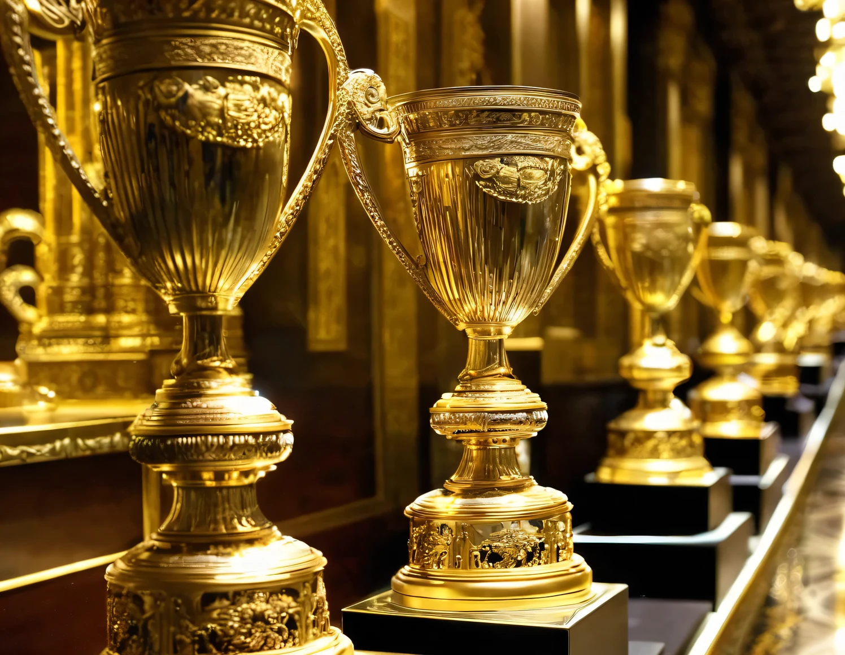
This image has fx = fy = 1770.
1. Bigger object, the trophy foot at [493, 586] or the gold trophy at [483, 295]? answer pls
The gold trophy.
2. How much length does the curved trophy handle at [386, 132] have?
0.24 m.
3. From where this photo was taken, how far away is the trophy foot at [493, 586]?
1.55 m.
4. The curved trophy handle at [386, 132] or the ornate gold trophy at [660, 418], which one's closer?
The curved trophy handle.
